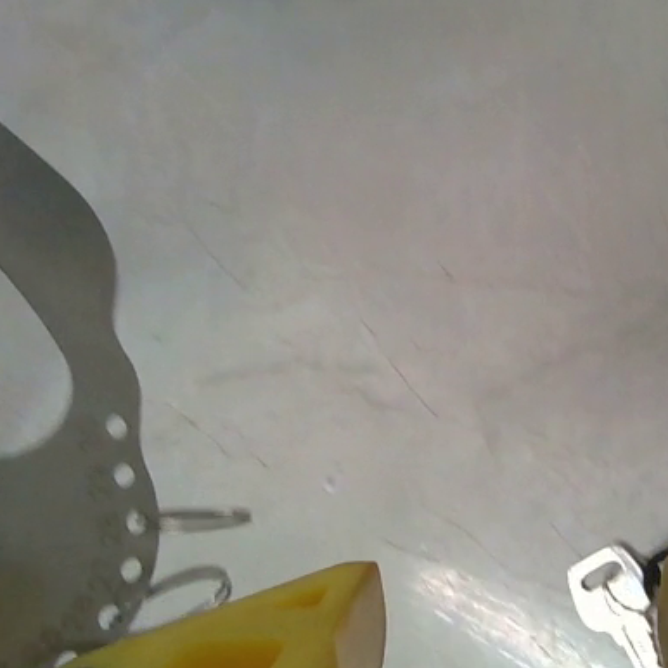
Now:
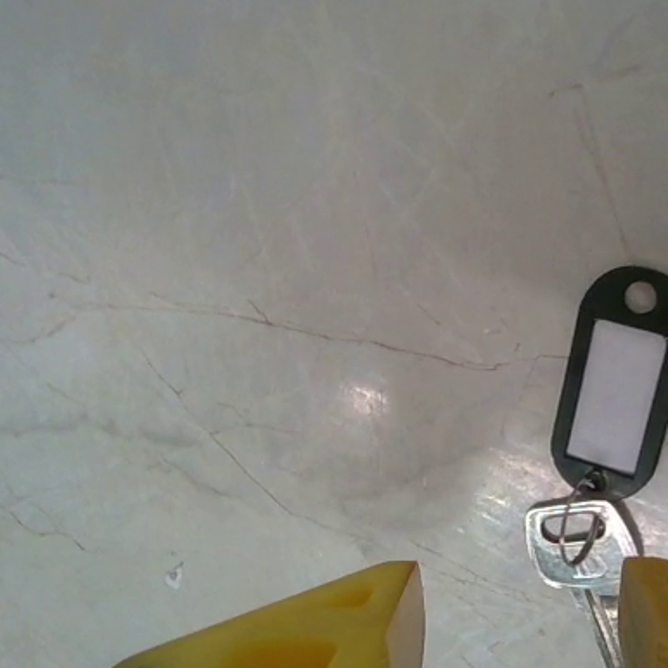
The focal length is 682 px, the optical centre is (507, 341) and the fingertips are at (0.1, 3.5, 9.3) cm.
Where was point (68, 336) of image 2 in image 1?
[305, 302]
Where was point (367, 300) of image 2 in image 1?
[521, 257]
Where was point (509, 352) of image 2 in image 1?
[611, 281]
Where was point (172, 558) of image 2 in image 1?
[334, 466]
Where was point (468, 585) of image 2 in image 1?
[563, 460]
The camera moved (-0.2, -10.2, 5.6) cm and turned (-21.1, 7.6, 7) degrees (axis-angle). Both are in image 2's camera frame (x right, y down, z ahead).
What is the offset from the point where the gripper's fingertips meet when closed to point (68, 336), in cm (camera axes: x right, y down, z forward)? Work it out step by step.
In image 1: (305, 302)
Lens distortion: small
Corrected for the turn = (305, 302) rotated by (21.1, -7.6, -7) degrees = (157, 59)
Disparity in y = 59 - 336 = -277 px
Pixels from centre = 59 - 341 = -282 px
Depth = (focal length * move down - pixels from centre * move ahead) / disparity = (682 * (-10.2) - (-282) * 5.6) / (-277) = (-6956.4 - (-1579.2)) / (-277) = -5377.2 / (-277) = 19.4 cm
Right of the camera = (x - centre x) * depth / focal length = (68 - 507) * 19.4 / 682 = -12.5 cm
Down from the camera = (y - centre y) * depth / focal length = (336 - 341) * 19.4 / 682 = -0.1 cm
Offset = (right, down, depth) - fingertips = (-12.5, -0.1, 19.4) - (0.1, 3.5, 9.3) = (-12.6, -3.6, 10.1) cm
Between the fingers? no
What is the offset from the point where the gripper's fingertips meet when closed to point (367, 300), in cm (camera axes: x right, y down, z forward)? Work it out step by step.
In image 1: (521, 257)
Lens distortion: small
Corrected for the turn = (521, 257) rotated by (21.1, -7.6, -7) degrees = (397, -20)
Disparity in y = -20 - 300 = -320 px
Pixels from centre = -20 - 341 = -361 px
Depth = (focal length * move down - pixels from centre * move ahead) / disparity = (682 * (-10.2) - (-361) * 5.6) / (-320) = (-6956.4 - (-2021.6)) / (-320) = -4934.8 / (-320) = 15.4 cm
Right of the camera = (x - centre x) * depth / focal length = (367 - 507) * 15.4 / 682 = -3.2 cm
Down from the camera = (y - centre y) * depth / focal length = (300 - 341) * 15.4 / 682 = -0.9 cm
Offset = (right, down, depth) - fingertips = (-3.2, -0.9, 15.4) - (0.1, 3.5, 9.3) = (-3.3, -4.4, 6.1) cm
Between the fingers? no
